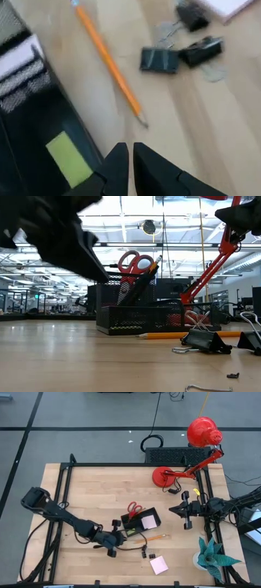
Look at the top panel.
farther target (the spot at pixel (211,107), the spot at pixel (100,12))	spot at pixel (100,12)
depth to the spot at pixel (217,184) (inches)	6.4
the spot at pixel (184,71) distance from lens (inches)	8.2
distance from camera to the spot at pixel (174,192) (inches)	2.4
camera-to-spot at pixel (82,102) distance (inches)	8.3
the spot at pixel (24,37) camera depth (inches)	10.2
